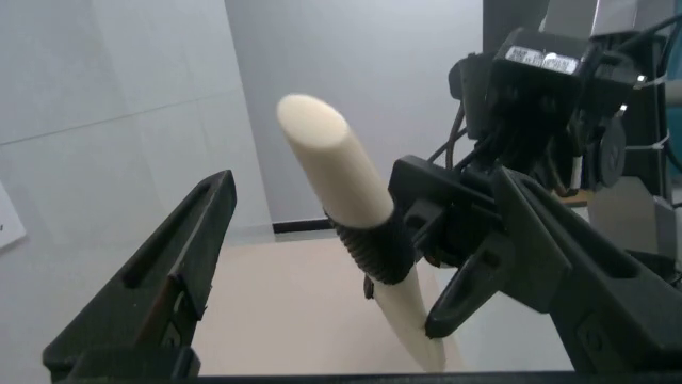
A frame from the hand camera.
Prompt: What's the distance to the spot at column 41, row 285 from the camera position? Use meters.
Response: About 0.509 meters from the camera.

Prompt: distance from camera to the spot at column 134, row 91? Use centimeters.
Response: Somewhere near 72.8 centimeters.

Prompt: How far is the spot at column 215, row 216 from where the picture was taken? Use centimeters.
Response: Around 10.7 centimeters.

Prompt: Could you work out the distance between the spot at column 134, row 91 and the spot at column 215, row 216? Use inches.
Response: roughly 30.3 inches

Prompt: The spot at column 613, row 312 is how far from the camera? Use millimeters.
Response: It's about 71 millimeters away.

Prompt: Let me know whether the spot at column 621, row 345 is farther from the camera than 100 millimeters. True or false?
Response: false

